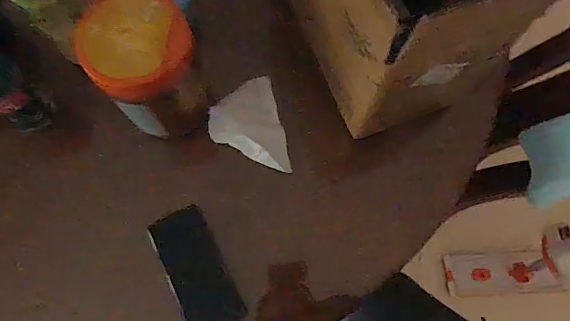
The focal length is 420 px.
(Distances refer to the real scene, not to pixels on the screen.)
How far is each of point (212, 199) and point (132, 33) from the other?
0.247 meters

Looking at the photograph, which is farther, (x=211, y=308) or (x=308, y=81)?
(x=308, y=81)

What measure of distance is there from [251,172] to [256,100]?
10.6 centimetres

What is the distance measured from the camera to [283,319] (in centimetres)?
57.8

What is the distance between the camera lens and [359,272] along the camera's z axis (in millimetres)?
614

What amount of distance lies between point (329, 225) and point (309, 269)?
6.9 centimetres

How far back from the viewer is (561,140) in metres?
0.653

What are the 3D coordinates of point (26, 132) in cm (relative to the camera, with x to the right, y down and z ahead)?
(-39.5, -4.2, 62.8)

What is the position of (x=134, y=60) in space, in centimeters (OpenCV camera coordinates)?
(-17.9, -11.9, 49.1)

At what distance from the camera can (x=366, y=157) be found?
634 millimetres

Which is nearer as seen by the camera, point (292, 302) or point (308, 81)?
point (292, 302)

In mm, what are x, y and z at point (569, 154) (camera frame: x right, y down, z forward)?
(417, -9, 634)

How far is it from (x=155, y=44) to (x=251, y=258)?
0.312 metres

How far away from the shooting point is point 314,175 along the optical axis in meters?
0.623

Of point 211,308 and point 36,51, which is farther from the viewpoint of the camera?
point 36,51

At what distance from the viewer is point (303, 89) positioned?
649 mm

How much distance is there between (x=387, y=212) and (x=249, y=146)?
0.228 metres

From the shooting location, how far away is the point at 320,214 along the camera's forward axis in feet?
2.028

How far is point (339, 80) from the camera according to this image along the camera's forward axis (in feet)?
2.093

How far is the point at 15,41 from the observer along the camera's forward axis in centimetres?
61.5

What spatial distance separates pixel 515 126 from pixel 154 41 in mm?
676
